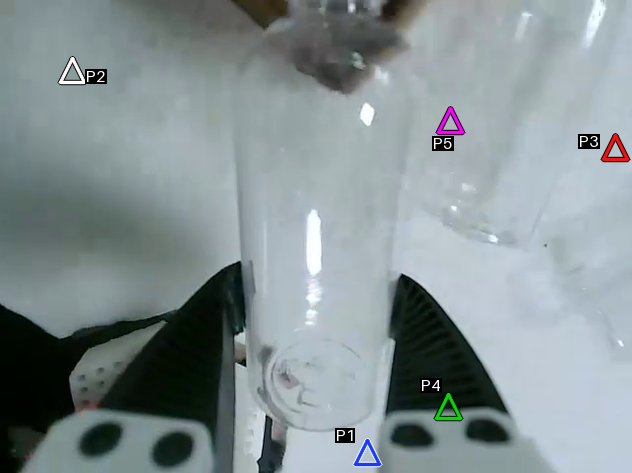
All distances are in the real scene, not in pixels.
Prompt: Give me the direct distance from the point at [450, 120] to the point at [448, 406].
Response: 0.129 metres

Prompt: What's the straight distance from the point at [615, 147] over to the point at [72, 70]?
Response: 0.233 metres

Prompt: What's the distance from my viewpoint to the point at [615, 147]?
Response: 0.196 metres

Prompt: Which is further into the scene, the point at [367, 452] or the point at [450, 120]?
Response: The point at [367, 452]

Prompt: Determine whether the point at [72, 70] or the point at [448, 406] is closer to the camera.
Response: The point at [448, 406]

